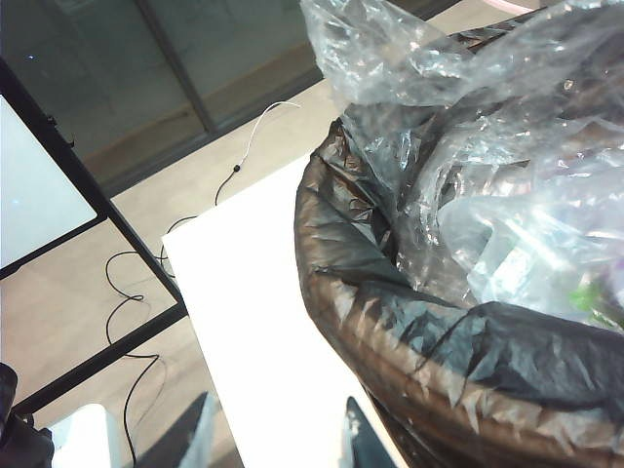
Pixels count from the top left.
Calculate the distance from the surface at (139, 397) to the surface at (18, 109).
104.0 cm
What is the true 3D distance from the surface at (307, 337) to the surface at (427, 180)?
28.7 cm
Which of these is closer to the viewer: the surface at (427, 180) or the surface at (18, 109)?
the surface at (427, 180)
